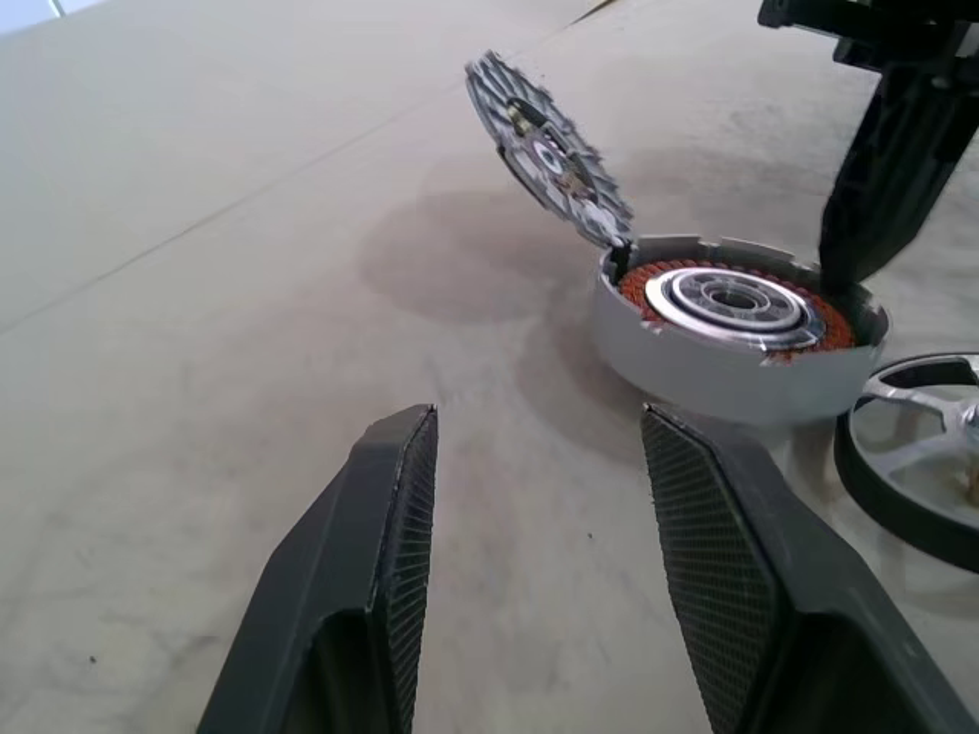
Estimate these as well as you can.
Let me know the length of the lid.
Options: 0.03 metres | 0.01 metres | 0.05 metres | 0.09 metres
0.09 metres

